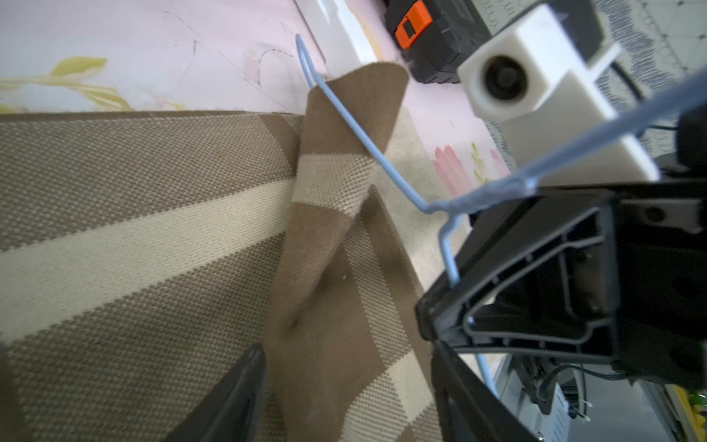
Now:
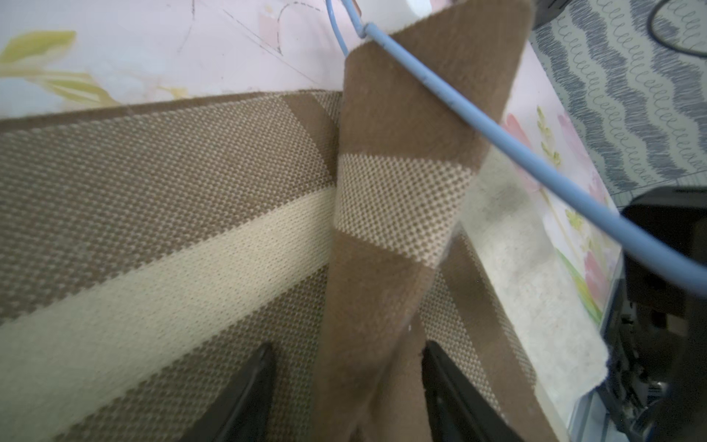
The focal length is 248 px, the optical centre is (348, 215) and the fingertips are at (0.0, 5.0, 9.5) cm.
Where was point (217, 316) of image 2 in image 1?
[204, 254]
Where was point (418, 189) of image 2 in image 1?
[343, 170]
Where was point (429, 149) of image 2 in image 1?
[350, 148]
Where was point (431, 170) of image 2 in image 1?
[351, 159]
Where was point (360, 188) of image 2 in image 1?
[310, 174]
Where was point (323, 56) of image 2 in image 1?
[294, 89]
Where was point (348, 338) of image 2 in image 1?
[295, 258]
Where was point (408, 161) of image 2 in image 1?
[339, 156]
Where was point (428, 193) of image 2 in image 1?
[348, 172]
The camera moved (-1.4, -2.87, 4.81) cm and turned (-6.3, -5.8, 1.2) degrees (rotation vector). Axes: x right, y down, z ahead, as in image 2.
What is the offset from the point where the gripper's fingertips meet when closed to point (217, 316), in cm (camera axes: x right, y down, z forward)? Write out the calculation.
Match in image 1: (204, 254)
Lens distortion: small
Corrected for the turn = (204, 254) rotated by (6.3, 5.8, -1.2) degrees = (238, 228)
Disparity in y = 228 - 316 = -88 px
Pixels from centre = 228 - 215 = 13 px
Depth = (focal length · move down - pixels from centre · move ahead) / disparity = (248 · (-2.87) - 13 · 4.81) / (-88) = (-711.76 - 62.53) / (-88) = -774.29 / (-88) = 8.8 cm
Right of the camera ≈ -4.7 cm
Down from the camera ≈ 3.4 cm
From the fingertips = (right, down, depth) - fingertips = (-4.7, 3.4, 8.8) - (0.0, 5.0, 9.5) = (-4.7, -1.6, -0.7) cm
Between the fingers? no
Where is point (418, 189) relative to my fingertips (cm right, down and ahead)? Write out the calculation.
Match in image 1: (343, 170)
Lens distortion: small
Corrected for the turn = (343, 170) rotated by (6.3, 5.8, -1.2) degrees = (367, 141)
Disparity in x = 367 - 418 = -51 px
Pixels from centre = 367 - 348 = 19 px
Depth = (focal length · move right - pixels from centre · move ahead) / disparity = (248 · (-1.4) - 19 · 4.81) / (-51) = (-347.2 - 91.39) / (-51) = -438.59 / (-51) = 8.6 cm
Right of the camera = (x - centre x) · depth / focal length = (418 - 348) · 8.6 / 248 = 2.4 cm
Down from the camera = (y - centre y) · depth / focal length = (189 - 215) · 8.6 / 248 = -0.9 cm
From the fingertips = (right, down, depth) - fingertips = (2.4, -0.9, 8.6) - (0.0, 5.0, 9.5) = (2.4, -5.9, -0.9) cm
Between the fingers? no
